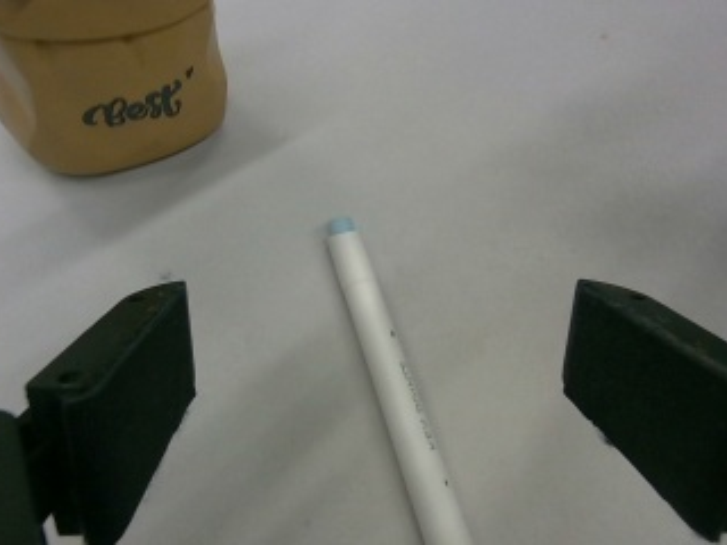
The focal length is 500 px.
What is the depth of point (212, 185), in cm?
19.6
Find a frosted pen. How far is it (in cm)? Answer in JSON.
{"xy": [346, 237], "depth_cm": 17.9}
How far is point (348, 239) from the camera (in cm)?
17.8
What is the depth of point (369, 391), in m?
0.163
